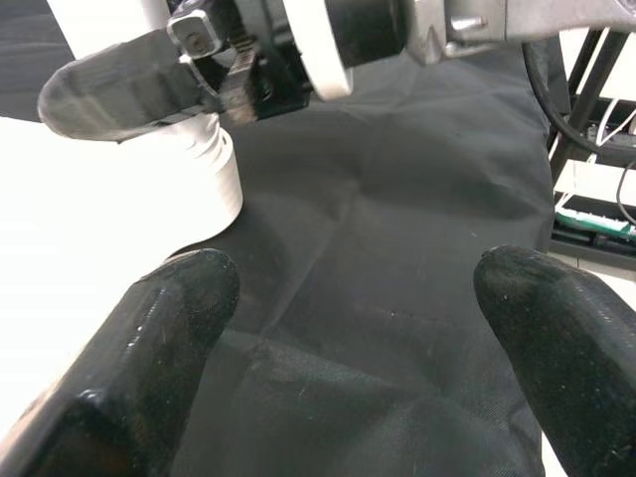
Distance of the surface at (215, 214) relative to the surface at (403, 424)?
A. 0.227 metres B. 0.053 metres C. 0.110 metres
C
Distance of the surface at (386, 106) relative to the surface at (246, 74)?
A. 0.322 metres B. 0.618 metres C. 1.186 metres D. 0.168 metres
D
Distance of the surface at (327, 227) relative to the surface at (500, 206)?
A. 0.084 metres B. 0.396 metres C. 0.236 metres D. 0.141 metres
A
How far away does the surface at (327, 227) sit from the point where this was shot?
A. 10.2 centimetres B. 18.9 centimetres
B
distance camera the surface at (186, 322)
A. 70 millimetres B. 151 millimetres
A
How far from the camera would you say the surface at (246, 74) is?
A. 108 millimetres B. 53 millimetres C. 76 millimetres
A
